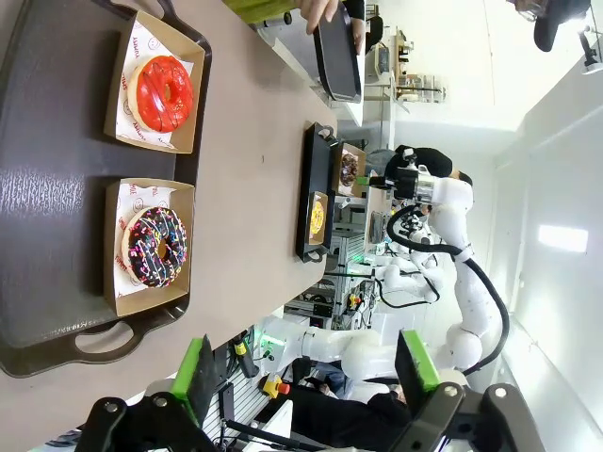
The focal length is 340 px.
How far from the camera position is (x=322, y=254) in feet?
3.555

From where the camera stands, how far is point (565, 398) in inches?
73.48

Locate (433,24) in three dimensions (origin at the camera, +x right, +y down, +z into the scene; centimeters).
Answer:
(190.2, -294.9, 401.1)

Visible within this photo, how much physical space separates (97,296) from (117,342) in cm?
5.9

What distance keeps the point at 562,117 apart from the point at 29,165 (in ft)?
12.507

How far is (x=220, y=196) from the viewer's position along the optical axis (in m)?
0.544

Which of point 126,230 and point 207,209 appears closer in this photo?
point 126,230

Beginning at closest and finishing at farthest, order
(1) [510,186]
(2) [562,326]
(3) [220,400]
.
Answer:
1. (3) [220,400]
2. (2) [562,326]
3. (1) [510,186]

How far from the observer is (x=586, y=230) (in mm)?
2098

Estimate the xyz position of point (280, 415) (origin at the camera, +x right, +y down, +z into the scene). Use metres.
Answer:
(-0.080, 0.715, 1.185)

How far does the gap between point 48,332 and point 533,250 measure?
408.4 cm

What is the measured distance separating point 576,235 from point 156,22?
3227 millimetres

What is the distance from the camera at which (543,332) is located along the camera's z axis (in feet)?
8.605

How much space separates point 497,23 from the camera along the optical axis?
3610 millimetres

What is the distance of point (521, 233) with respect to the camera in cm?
362.6

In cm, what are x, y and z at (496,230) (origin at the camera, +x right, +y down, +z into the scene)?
(282.8, -0.7, 440.3)

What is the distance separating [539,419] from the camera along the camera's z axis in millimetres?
2167

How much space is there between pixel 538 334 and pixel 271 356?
9.857ft

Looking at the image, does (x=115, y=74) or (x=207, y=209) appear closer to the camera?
(x=115, y=74)

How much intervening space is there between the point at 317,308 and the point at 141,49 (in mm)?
2658

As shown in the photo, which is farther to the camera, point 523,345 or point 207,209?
point 523,345

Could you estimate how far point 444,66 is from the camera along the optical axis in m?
4.076

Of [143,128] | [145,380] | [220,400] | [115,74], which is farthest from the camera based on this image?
[220,400]
